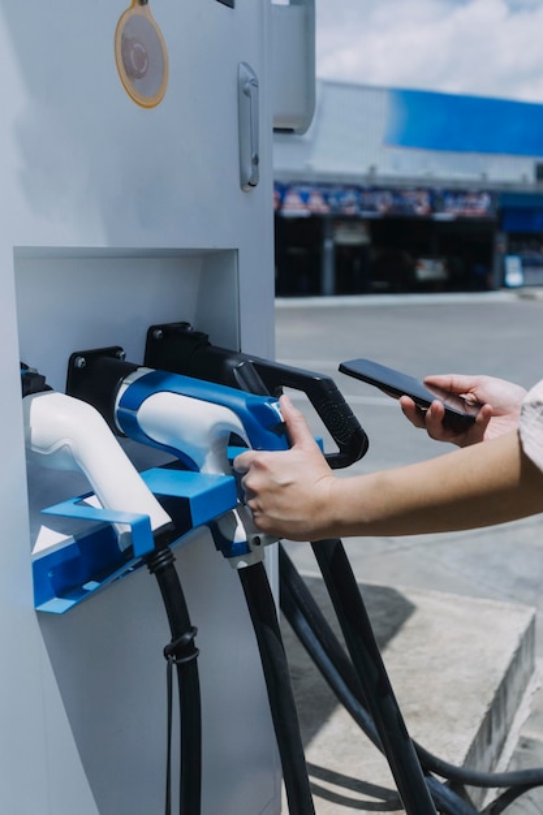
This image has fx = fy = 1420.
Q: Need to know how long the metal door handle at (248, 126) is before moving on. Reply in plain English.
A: Roughly 0.14 m.
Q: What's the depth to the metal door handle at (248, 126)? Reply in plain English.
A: I'd estimate 1.60 m.
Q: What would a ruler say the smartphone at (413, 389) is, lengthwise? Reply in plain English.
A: It's 0.16 m long.
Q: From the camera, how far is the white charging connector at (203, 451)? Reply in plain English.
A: Maybe 1.41 m.
